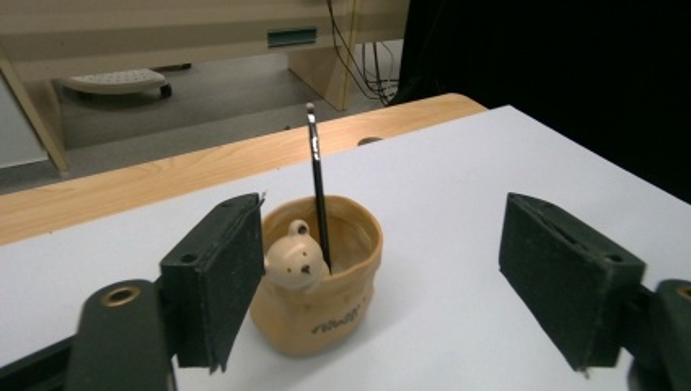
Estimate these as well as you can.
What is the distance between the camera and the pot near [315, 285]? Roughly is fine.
The camera is separated from the pot near [315, 285] by 7 inches.

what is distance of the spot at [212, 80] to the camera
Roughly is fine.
The camera is separated from the spot at [212, 80] by 74 inches.

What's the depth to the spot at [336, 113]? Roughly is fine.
Looking through the camera, the spot at [336, 113] is about 69 inches away.

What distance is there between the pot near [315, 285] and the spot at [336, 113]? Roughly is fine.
The pot near [315, 285] and the spot at [336, 113] are 64 inches apart.

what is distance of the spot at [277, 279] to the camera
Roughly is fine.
The z-distance from the camera to the spot at [277, 279] is 7 inches.

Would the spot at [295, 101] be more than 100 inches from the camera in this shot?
No.

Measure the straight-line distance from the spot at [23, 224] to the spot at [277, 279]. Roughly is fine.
The distance of the spot at [23, 224] from the spot at [277, 279] is about 12 inches.

